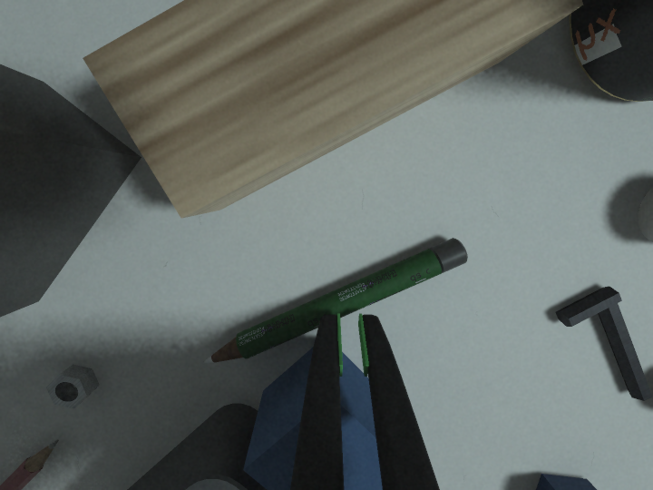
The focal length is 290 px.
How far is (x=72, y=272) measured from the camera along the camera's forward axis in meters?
0.136

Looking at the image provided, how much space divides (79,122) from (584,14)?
0.655 ft

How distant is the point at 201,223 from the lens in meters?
0.135

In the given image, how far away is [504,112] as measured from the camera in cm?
13.2

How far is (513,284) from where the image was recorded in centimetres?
14.7

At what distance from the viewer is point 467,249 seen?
0.143 metres

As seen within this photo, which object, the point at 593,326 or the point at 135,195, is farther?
the point at 593,326

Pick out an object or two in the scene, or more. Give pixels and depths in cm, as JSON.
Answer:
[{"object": "hex key", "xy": [614, 335], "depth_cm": 14.7}, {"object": "block", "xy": [285, 424], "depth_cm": 11.2}, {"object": "marker", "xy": [344, 300], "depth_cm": 13.2}]

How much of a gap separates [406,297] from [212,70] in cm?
12.2

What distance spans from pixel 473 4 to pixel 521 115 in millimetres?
65

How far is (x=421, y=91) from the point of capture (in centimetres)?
9.1

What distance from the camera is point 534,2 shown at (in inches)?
3.44

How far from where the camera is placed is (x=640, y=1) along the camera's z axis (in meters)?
0.097

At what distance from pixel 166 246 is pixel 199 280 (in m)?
0.022

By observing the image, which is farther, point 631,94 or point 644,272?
point 644,272

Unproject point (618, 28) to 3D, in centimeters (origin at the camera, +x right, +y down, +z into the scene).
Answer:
(10.5, -7.8, 10.6)

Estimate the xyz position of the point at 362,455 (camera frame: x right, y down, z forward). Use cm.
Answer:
(1.3, 7.8, 10.9)

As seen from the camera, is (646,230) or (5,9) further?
(646,230)
